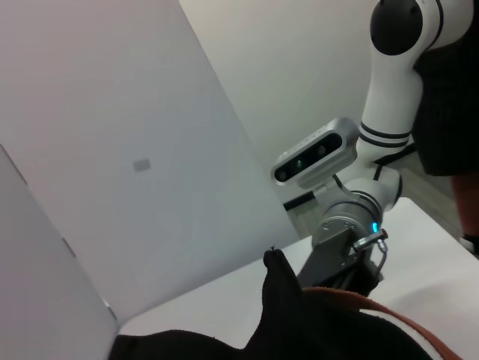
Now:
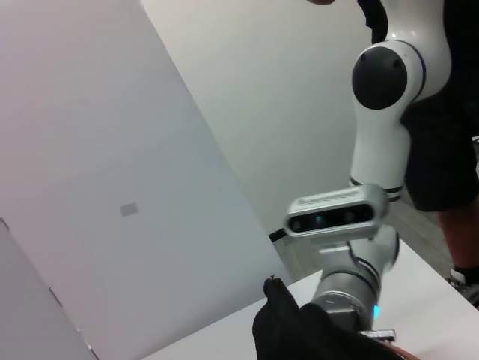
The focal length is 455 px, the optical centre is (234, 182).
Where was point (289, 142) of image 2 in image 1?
[303, 112]
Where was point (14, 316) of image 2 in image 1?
[30, 263]
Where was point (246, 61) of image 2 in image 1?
[261, 27]
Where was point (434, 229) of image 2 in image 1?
[446, 202]
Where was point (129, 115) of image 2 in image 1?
[142, 70]
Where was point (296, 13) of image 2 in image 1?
out of view
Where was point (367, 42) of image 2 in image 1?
hidden
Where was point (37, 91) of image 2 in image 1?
[51, 44]
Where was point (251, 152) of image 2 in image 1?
[264, 121]
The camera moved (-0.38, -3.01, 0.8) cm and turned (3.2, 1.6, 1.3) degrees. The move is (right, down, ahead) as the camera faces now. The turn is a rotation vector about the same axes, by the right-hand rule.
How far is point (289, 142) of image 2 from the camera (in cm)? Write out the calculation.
Same point in image 1: (303, 112)
Lens distortion: small
Without the rotation = (303, 112) rotated by (-3.2, -1.6, -1.3) degrees = (288, 137)
Parallax in y = 137 − 142 = -5 px, too small to triangulate
Estimated depth ≈ 249.5 cm
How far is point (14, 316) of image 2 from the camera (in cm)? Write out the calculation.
Same point in image 1: (30, 263)
Lens distortion: small
Without the rotation = (30, 263) rotated by (-3.2, -1.6, -1.3) degrees = (14, 296)
Parallax in y = 296 − 316 = -20 px
Pixels from centre = 296 − 182 = 114 px
Depth = (focal length × move down − pixels from centre × move ahead) ÷ parallax = (455 × (-3.01) − 114 × 0.8) ÷ (-20) = (-1369.55 − 91.2) ÷ (-20) = -1460.75 ÷ (-20) = 73.0 cm
